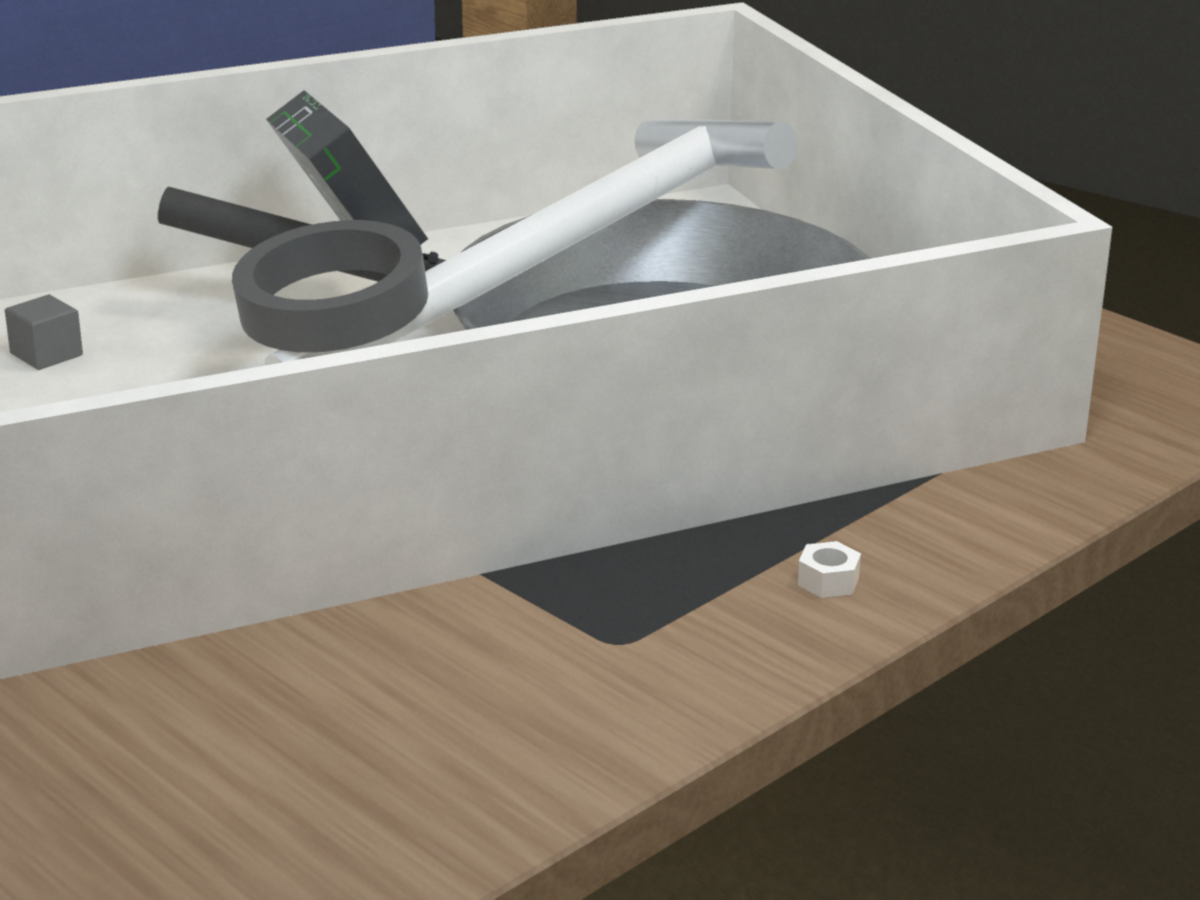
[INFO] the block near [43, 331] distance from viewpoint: 1.21 m.
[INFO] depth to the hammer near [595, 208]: 1.23 m.
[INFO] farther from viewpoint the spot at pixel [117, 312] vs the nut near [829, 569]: The spot at pixel [117, 312].
